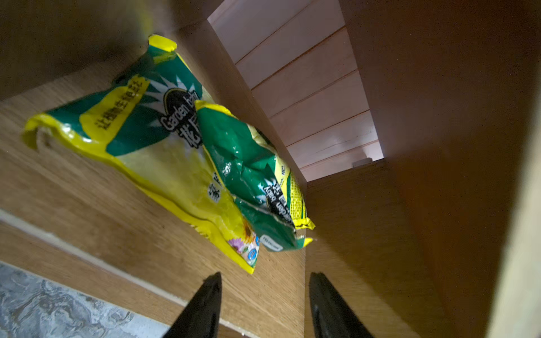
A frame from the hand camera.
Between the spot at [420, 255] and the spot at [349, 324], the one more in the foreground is the spot at [349, 324].
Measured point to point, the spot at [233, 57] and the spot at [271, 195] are 32.3 cm apart.
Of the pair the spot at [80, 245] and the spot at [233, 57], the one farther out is the spot at [233, 57].
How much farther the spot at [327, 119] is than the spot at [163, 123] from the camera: 27.8 cm.
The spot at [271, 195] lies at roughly 11.7 cm from the camera.
